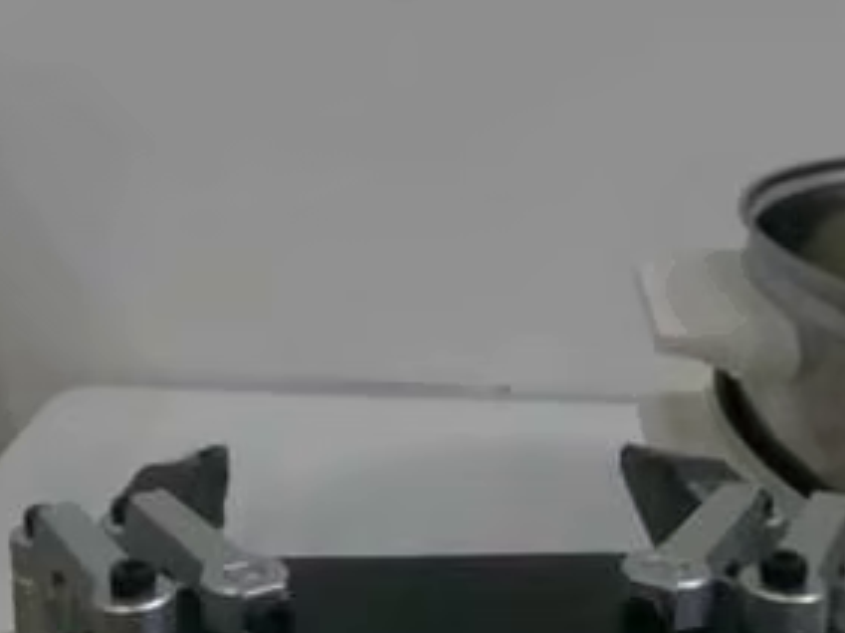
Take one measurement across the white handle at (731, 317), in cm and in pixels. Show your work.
True size: about 4.1 cm
Edge pixels: (652, 327), (777, 312)
Apparent size = sqrt((777 - 652)^2 + (327 - 312)^2) = 126 px
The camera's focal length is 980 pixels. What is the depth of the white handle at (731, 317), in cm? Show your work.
Distance = focal length * true size / apparent size = 980 * 4.1 / 126 = 31.9 cm
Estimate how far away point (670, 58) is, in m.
0.635
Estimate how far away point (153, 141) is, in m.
0.689
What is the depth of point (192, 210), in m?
0.701
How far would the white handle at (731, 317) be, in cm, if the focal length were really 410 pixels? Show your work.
Distance = focal length * true size / apparent size = 410 * 4.1 / 126 = 13.3 cm
